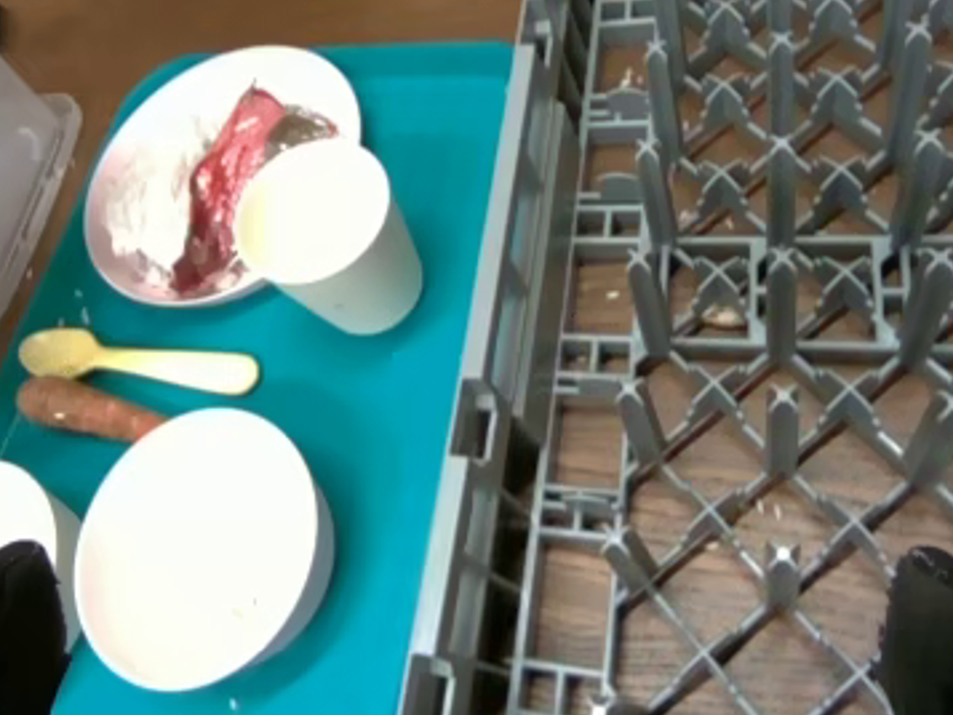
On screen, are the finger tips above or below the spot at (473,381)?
below
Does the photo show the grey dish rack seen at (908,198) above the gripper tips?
yes
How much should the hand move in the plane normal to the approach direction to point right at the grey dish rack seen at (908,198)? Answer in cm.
right by 18.8 cm / down by 5.4 cm
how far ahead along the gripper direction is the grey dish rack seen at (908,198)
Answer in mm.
283 mm
